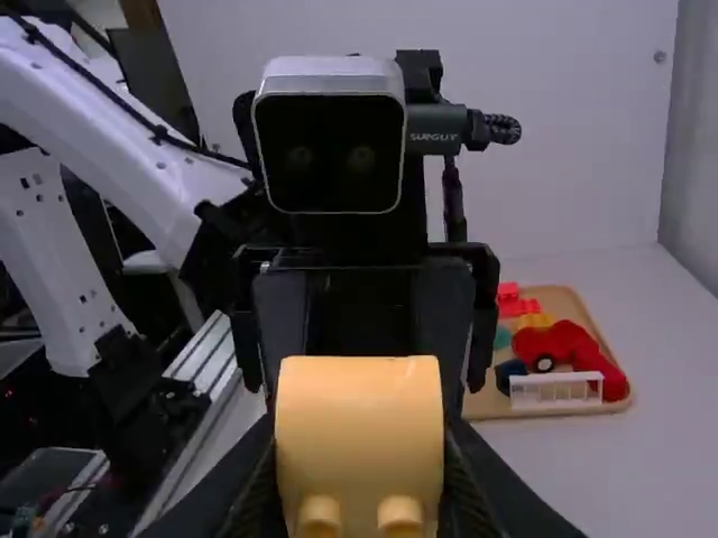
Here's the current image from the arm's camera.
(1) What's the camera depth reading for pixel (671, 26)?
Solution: 62.9 centimetres.
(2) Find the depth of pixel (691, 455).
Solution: 41.4 centimetres.
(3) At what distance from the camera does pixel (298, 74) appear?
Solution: 11.8 centimetres.
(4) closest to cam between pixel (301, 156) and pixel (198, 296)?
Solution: Pixel (301, 156).
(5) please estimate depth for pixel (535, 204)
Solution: 77.6 centimetres.
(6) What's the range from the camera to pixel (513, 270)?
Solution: 78.9 centimetres.
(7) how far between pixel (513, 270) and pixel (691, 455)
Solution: 41.8 centimetres.
